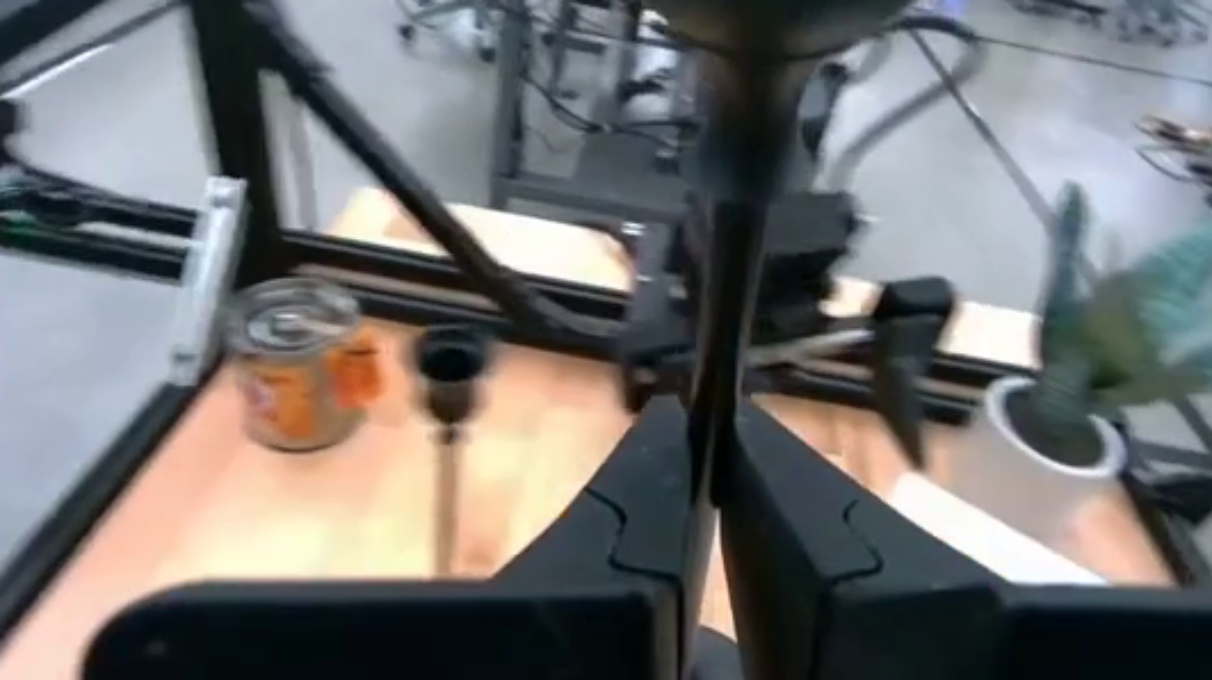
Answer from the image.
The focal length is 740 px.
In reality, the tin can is 8.2 cm wide.
